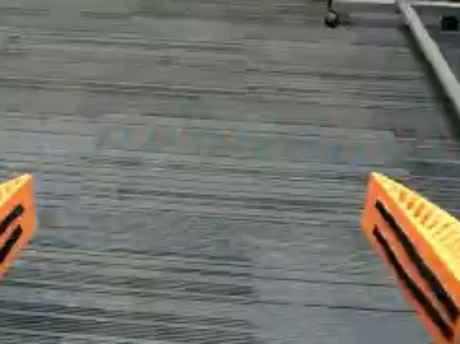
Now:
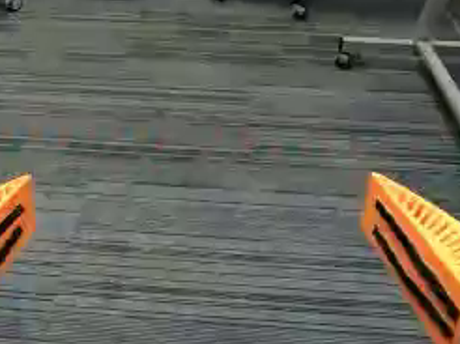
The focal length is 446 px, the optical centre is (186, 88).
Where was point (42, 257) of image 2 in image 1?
[66, 168]
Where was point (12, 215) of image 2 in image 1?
on the gripper
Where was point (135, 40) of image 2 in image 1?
[143, 1]
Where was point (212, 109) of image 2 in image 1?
[212, 57]
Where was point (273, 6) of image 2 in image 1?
out of view
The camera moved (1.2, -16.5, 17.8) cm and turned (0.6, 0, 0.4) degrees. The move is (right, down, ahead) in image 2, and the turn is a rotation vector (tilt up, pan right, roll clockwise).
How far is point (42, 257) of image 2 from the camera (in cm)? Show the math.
Same point in image 1: (66, 168)
Lens distortion: small
Without the rotation = (66, 168) rotated by (-0.6, 0, -0.4) degrees = (66, 174)
Disparity in y = 174 - 257 = -83 px
Pixels from centre = 174 - 88 = 86 px
Depth = (focal length × move down - pixels from centre × move ahead) / disparity = (446 × (-16.5) - 86 × 17.8) / (-83) = (-7359 - 1530.8) / (-83) = -8889.8 / (-83) = 107.1 cm
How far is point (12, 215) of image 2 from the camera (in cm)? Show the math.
Same point in image 1: it moves with the camera, so can't triangulate
Depth by eye ≈ 17.6 cm
